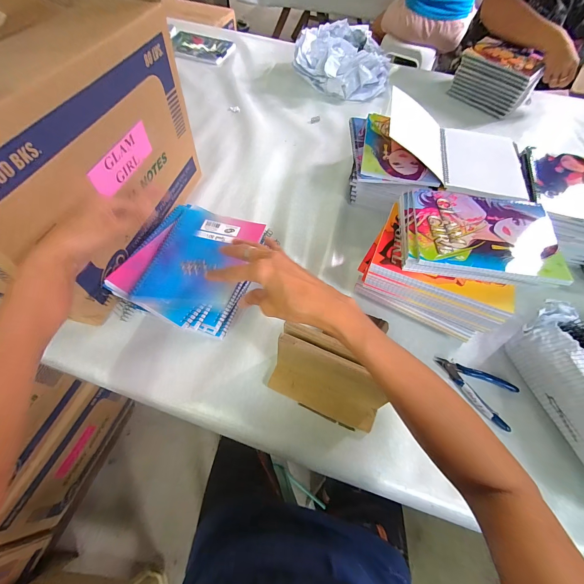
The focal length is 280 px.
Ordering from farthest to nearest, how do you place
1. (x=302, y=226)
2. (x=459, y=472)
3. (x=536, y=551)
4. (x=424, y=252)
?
(x=302, y=226), (x=424, y=252), (x=459, y=472), (x=536, y=551)

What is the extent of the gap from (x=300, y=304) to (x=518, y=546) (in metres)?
0.24

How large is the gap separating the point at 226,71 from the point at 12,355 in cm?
104.2

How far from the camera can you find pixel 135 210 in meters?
0.47

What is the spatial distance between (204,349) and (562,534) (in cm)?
42.8

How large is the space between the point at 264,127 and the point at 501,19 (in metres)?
0.84

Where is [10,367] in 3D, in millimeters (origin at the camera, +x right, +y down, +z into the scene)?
(-258, 69, 256)

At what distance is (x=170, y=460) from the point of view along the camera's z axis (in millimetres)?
1089

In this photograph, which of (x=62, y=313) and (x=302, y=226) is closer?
(x=62, y=313)

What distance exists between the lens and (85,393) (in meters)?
0.79

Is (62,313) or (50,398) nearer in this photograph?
(62,313)

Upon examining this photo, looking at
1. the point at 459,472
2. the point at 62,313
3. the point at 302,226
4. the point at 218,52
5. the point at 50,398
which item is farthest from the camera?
the point at 218,52

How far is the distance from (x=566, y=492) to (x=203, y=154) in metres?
0.91

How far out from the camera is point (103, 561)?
3.056ft

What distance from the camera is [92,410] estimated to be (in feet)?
2.77

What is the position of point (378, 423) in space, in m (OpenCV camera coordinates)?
(0.123, 0.187, 0.398)

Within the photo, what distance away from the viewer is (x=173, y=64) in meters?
0.47

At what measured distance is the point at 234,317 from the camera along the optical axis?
0.47 metres

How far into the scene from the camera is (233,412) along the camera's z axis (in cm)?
39.7

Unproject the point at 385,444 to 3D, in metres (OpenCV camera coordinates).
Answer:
(0.129, 0.211, 0.386)

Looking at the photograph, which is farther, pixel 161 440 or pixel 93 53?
pixel 161 440

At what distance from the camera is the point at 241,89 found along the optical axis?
88.3cm

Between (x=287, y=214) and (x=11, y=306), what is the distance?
47.4 centimetres
